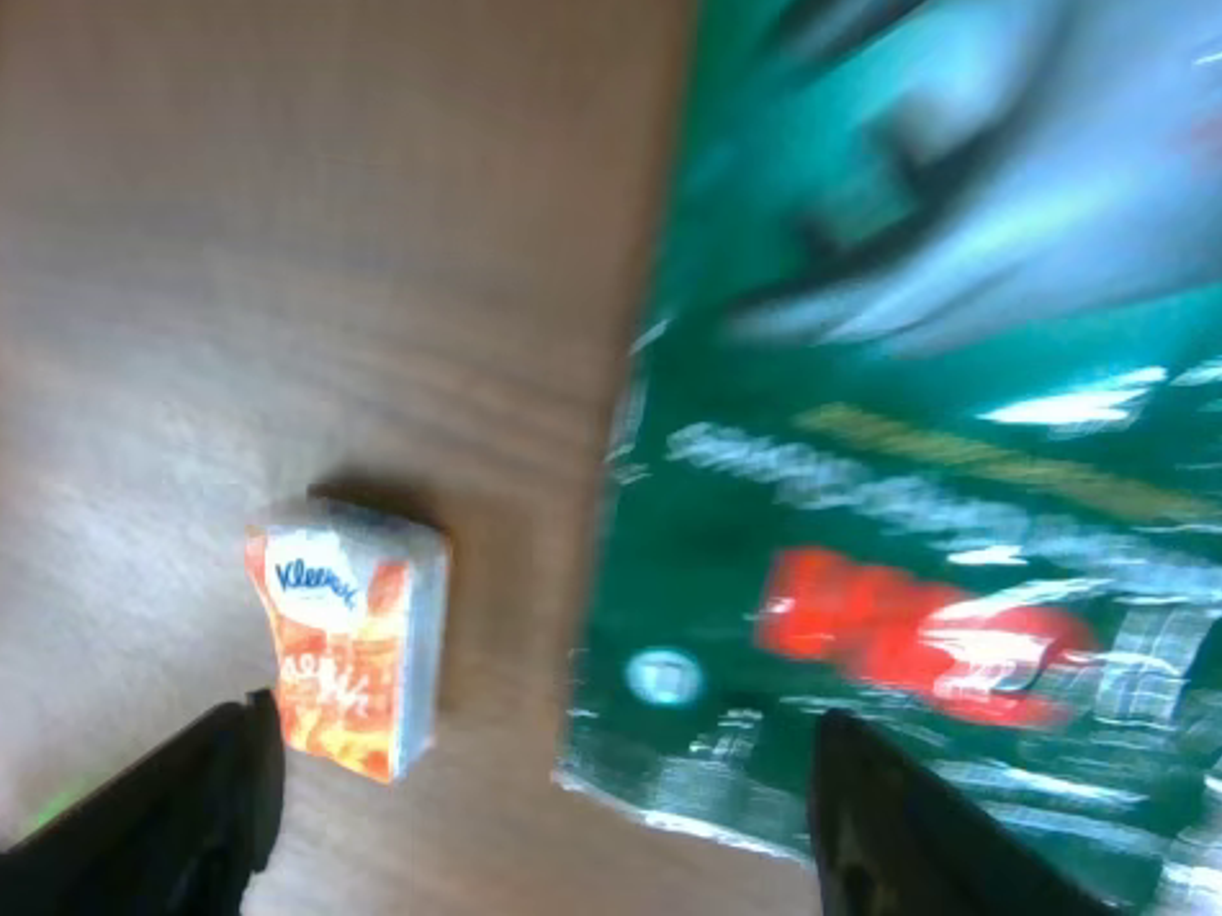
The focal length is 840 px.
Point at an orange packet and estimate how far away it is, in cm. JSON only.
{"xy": [346, 564], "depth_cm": 23.1}
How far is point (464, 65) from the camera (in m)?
0.194
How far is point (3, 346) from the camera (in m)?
0.294
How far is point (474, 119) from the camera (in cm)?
19.7
